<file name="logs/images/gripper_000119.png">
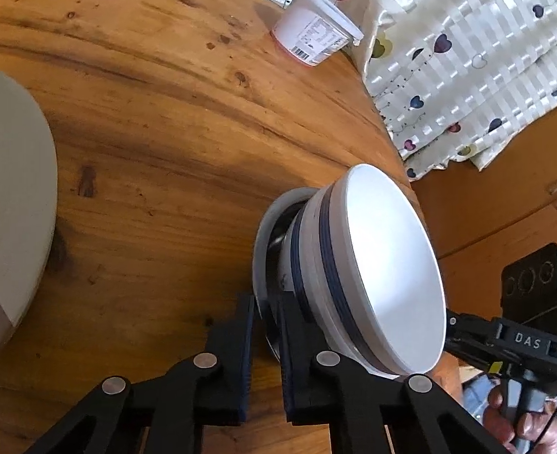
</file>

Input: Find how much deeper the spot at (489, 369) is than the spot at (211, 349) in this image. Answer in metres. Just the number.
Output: 0.113
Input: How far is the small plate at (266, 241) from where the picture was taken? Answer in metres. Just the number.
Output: 0.137
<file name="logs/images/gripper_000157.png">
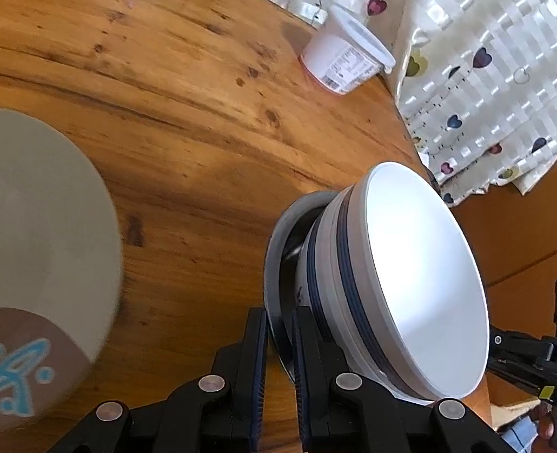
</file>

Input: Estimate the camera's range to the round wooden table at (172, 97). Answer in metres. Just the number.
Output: 0.244
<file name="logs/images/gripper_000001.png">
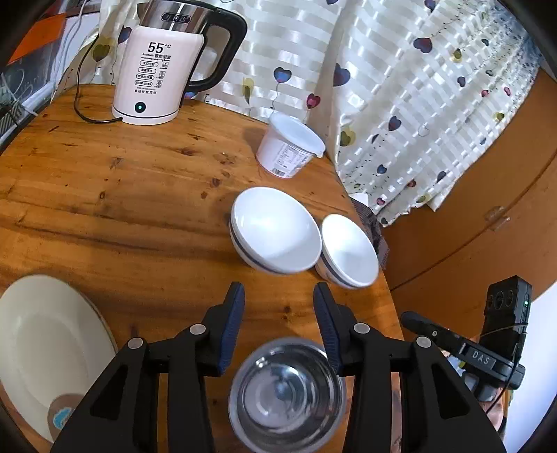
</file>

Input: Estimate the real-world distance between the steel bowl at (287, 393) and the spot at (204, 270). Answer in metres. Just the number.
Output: 0.162
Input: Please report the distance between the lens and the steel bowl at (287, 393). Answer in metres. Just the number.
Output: 0.178
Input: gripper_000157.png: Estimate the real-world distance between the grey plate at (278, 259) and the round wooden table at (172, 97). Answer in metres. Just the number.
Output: 0.182
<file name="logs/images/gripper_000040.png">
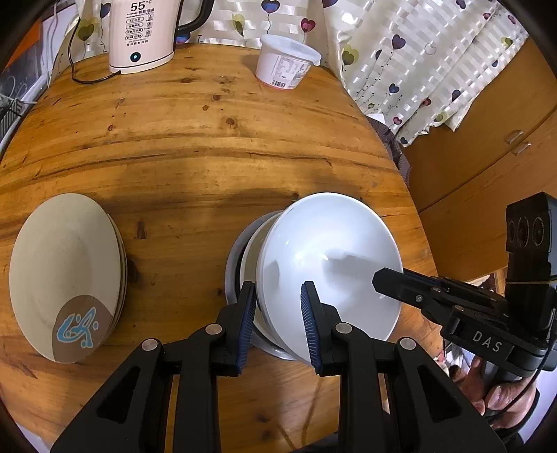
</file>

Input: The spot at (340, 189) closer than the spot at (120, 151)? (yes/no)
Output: No
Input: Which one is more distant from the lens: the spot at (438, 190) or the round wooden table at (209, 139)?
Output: spot at (438, 190)
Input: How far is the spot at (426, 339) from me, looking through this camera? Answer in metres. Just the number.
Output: 0.249
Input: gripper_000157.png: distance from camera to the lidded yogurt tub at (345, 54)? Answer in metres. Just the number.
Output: 0.375
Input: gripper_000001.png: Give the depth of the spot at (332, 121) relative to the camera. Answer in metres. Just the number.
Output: 0.499
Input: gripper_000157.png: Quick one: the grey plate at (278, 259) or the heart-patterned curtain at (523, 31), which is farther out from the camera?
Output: heart-patterned curtain
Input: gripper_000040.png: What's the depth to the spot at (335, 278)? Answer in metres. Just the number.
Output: 0.165
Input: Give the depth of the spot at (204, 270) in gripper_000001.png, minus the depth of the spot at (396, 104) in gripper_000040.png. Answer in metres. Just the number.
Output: -0.469
